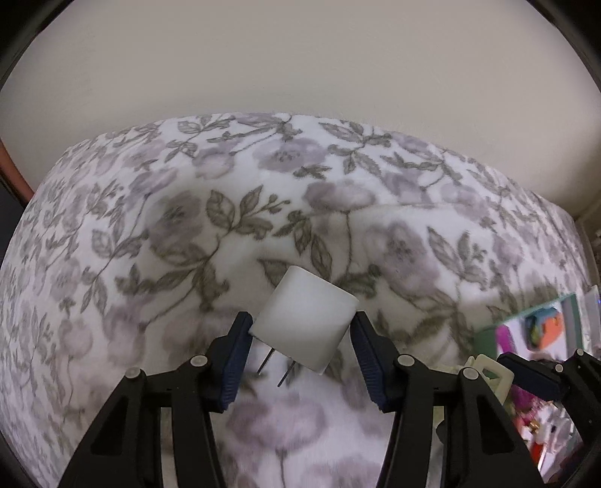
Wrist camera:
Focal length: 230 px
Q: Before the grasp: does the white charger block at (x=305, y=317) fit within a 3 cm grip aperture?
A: nope
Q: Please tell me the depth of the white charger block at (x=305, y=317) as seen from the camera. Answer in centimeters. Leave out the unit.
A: 10.5
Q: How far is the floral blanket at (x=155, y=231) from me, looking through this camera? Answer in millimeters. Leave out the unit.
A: 187
